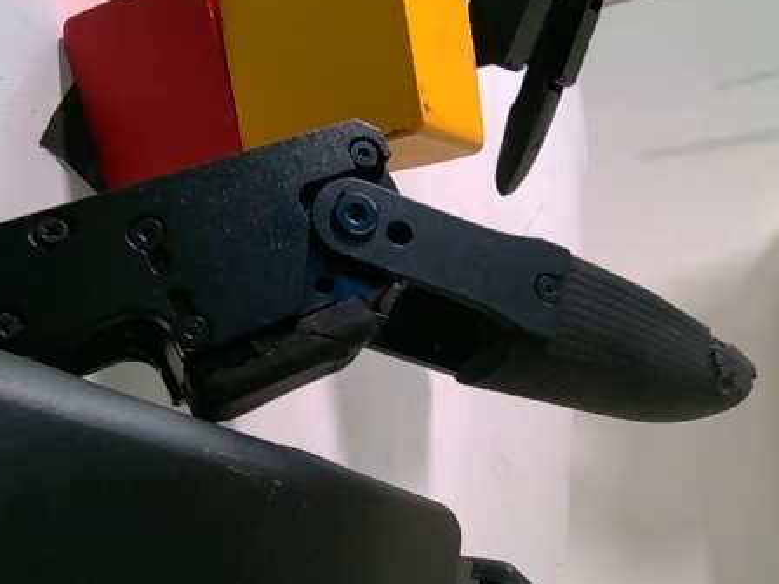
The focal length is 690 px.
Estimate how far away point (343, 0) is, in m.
0.149
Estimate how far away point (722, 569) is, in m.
0.696
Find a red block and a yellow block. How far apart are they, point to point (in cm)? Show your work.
Red block: at (148, 61), depth: about 16.8 cm
Yellow block: at (348, 19), depth: about 14.9 cm
Offset across the image: about 5.1 cm
Depth offset = 16.8 - 14.9 = 1.9 cm
Distance = sqrt(offset across the image^2 + depth offset^2) = sqrt(5.1^2 + 1.9^2) = 5.4 cm
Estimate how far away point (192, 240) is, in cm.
8.1
